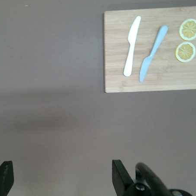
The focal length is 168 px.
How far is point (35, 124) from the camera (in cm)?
55.8
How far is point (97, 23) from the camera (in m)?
0.498
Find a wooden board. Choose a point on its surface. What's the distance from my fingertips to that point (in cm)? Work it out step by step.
Where the fingertips would meet: pixel (62, 162), depth ≈ 16.4 cm
Wooden board: pixel (157, 81), depth ≈ 51.6 cm
Ahead = object depth - fingertip depth = 51.6 - 16.4 = 35.2 cm
Right of the fingertips ≈ 27.0 cm
Down from the fingertips ≈ -12.2 cm
Distance = √(ahead² + right² + down²) = √(35.2² + 27.0² + (-12.2)²) = 46.0 cm
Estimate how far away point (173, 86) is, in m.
0.518
